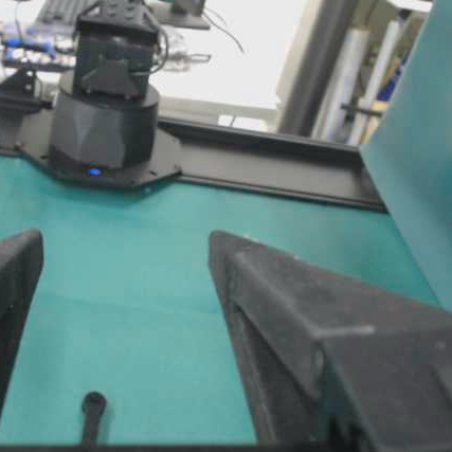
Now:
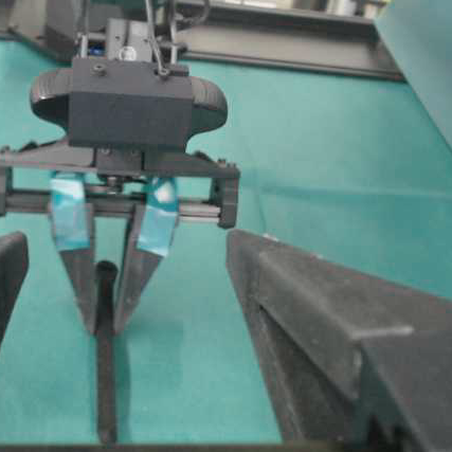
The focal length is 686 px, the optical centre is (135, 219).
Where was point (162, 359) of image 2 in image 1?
out of view
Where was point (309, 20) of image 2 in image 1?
[298, 146]
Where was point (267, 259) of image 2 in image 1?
on the gripper
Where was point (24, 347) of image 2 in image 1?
out of view
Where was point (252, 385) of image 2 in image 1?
out of view
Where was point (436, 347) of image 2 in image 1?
on the gripper
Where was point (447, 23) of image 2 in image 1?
[425, 162]
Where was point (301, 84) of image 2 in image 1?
[288, 210]
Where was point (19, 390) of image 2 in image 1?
out of view
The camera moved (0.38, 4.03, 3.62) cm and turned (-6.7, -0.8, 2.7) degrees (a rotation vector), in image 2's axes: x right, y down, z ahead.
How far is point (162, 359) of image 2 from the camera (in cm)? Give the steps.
Match in image 1: out of view, so can't triangulate
Depth by eye ≈ 43.9 cm
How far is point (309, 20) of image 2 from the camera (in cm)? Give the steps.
Match in image 1: (298, 146)
Lens distortion: small
With the camera's turn undone = (298, 146) rotated by (6.7, 0.8, -2.7) degrees = (306, 55)
Parallax in y = 55 − 20 = 35 px
Pixels from centre = 55 − 219 = -164 px
Depth = (focal length × move down − pixels from centre × move ahead) / parallax = (686 × 4.03 − (-164) × 3.62) / 35 = (2764.58 − (-593.68)) / 35 = 3358.26 / 35 = 96.0 cm
